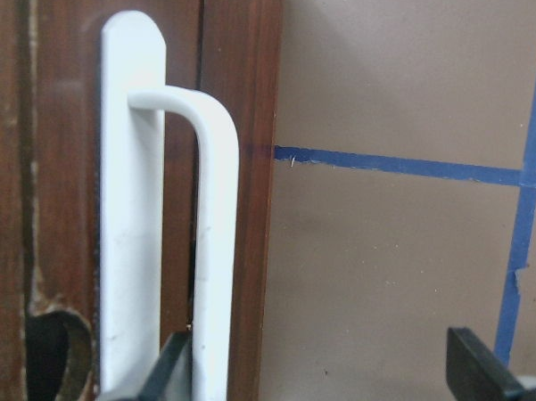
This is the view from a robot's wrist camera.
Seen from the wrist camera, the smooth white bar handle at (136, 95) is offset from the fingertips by 5.7 centimetres to the left.
